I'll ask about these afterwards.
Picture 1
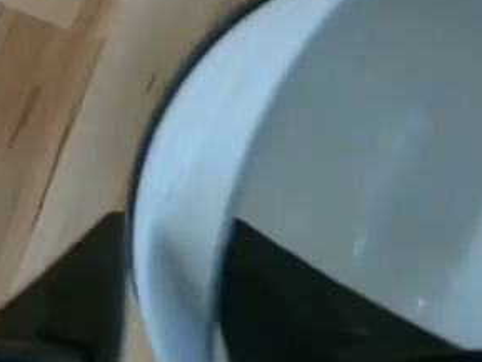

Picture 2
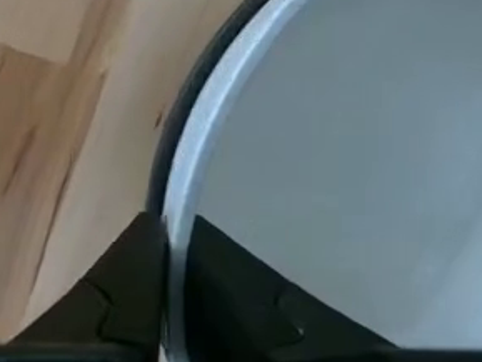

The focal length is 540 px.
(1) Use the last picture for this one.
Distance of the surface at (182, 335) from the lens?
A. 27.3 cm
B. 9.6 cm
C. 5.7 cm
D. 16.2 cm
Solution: B.
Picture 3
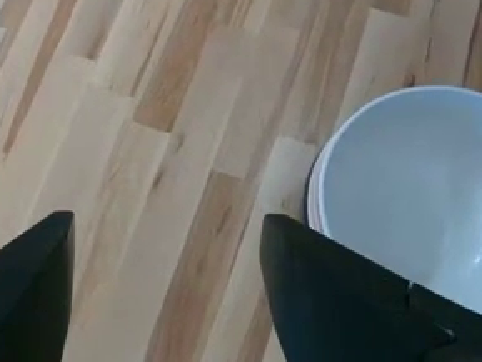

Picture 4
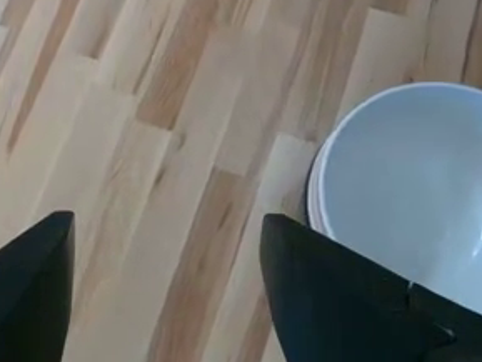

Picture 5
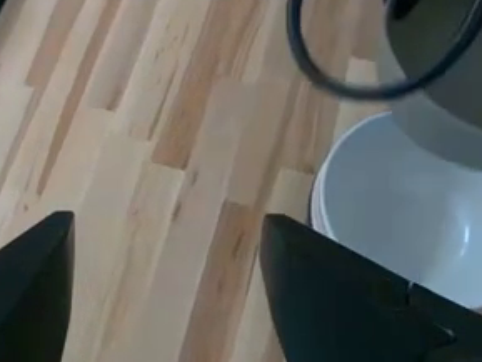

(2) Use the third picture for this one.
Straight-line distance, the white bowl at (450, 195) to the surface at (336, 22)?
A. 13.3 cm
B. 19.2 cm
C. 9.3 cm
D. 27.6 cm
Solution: B.
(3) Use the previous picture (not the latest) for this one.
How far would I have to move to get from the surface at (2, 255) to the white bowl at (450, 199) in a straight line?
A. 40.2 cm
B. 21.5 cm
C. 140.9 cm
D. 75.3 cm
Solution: A.
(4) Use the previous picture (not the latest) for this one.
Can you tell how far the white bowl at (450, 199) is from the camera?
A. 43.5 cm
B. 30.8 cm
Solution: A.
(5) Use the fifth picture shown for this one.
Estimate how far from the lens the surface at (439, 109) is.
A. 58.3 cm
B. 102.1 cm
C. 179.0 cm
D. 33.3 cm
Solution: D.
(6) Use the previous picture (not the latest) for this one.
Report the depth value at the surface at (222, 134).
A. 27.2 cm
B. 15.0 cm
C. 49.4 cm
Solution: C.
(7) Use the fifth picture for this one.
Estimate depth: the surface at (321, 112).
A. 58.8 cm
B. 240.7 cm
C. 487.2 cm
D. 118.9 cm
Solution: A.
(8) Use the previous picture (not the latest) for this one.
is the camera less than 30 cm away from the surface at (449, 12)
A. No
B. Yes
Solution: A.
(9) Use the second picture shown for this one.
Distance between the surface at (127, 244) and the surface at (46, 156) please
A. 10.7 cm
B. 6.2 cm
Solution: A.
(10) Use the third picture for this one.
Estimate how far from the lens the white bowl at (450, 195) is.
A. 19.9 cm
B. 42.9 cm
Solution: B.
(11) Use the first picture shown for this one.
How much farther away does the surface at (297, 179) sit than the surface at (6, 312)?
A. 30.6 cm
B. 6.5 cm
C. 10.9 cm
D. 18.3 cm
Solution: C.
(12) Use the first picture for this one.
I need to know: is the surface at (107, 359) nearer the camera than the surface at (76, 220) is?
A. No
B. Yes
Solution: B.
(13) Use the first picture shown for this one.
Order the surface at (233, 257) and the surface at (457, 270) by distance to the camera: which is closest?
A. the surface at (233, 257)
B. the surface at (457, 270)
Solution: A.
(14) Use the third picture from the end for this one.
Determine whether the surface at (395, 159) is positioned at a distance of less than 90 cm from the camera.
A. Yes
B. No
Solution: A.
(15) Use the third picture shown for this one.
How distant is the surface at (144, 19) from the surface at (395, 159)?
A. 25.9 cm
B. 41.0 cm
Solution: A.
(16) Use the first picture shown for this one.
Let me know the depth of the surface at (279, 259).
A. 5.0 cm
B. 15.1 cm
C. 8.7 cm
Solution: C.
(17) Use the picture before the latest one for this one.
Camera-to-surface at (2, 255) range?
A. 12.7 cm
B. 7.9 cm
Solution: B.
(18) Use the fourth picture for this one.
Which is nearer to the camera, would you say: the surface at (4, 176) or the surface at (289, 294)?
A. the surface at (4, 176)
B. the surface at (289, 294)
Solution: B.
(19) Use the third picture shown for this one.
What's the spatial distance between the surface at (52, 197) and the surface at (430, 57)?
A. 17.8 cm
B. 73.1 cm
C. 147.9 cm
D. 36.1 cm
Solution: D.
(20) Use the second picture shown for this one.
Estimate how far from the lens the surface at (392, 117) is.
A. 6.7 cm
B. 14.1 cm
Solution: B.
